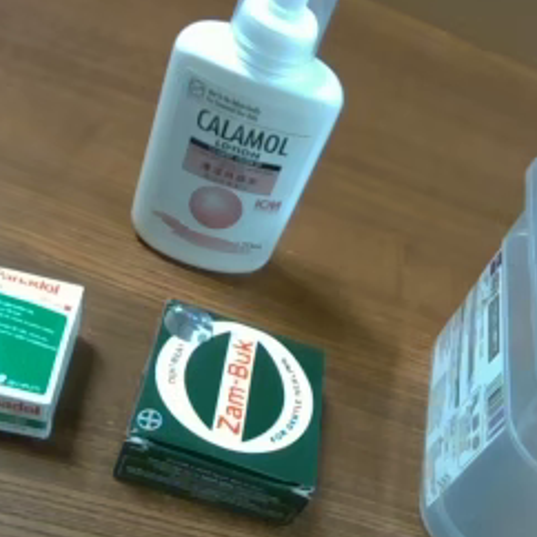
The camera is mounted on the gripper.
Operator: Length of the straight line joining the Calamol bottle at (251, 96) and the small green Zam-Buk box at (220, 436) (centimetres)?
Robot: 11.4
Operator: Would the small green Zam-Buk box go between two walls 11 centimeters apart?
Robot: Yes.
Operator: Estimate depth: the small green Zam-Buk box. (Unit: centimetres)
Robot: 22.8
